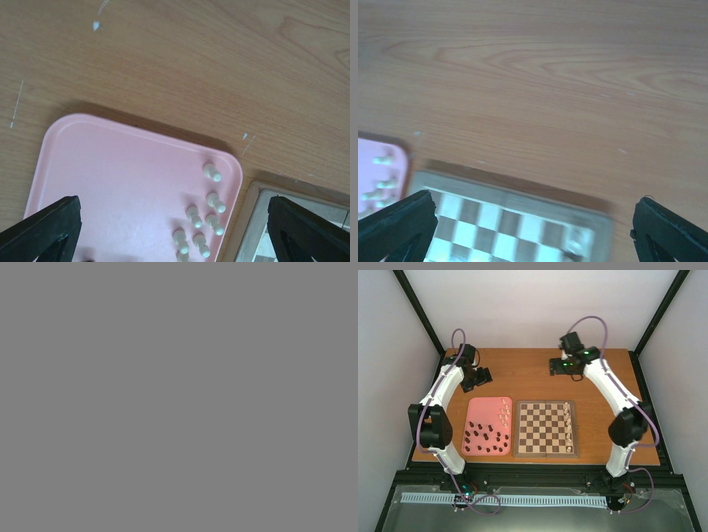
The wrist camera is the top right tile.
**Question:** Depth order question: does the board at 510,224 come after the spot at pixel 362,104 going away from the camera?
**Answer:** no

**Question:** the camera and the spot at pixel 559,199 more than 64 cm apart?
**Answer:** no

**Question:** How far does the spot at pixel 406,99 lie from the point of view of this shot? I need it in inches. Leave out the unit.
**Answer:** 14.3

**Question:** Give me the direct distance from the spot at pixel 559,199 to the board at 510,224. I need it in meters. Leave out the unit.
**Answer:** 0.075

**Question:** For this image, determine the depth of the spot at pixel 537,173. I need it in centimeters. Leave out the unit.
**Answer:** 31.5

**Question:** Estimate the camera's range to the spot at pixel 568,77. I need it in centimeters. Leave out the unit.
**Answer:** 32.8

